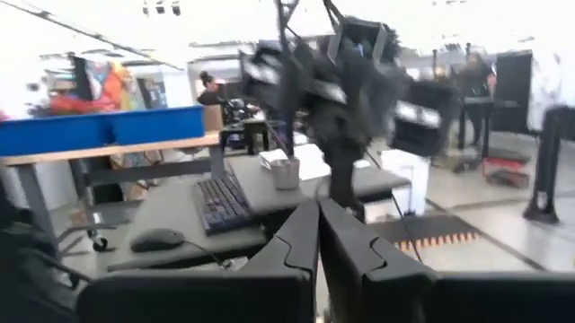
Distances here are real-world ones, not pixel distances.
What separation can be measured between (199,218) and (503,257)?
2.308m

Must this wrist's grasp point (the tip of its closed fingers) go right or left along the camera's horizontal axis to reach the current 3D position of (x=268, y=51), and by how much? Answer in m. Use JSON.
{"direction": "left", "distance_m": 0.033}

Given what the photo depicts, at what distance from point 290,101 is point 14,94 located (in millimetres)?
4109

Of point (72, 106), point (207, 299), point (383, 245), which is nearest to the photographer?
point (207, 299)

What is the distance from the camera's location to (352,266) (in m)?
0.064

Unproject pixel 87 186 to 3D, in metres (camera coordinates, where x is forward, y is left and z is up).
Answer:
(2.404, 1.699, -0.186)

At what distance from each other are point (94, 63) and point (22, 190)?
1771 mm

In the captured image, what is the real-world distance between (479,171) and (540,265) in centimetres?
232.9

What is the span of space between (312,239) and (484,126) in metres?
4.798

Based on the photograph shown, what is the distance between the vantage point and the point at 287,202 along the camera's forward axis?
722mm

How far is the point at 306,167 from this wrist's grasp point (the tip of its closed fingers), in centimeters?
85.6

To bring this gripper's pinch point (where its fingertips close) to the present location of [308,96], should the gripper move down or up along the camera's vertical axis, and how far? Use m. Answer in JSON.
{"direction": "up", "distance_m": 0.083}

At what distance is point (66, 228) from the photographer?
6.982ft

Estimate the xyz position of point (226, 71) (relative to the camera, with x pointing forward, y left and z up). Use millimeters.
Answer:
(4621, 1020, 1476)

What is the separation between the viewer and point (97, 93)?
115.69 inches

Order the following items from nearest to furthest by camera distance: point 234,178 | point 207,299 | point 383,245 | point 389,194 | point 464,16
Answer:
point 207,299, point 383,245, point 389,194, point 234,178, point 464,16

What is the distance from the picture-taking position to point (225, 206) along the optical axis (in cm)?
83.8

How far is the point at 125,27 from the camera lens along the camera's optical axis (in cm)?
416.9

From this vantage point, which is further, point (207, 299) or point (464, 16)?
point (464, 16)

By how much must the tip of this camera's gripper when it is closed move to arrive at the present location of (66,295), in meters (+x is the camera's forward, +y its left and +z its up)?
(0.184, 0.239, -0.116)

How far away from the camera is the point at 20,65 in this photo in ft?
10.328

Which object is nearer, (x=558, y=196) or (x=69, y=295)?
(x=69, y=295)

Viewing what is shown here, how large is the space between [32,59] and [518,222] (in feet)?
17.521

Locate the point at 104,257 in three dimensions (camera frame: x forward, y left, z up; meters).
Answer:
(2.406, 1.558, -0.780)

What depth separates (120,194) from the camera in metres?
2.722

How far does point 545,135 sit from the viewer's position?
2.499 metres

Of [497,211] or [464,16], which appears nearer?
[497,211]
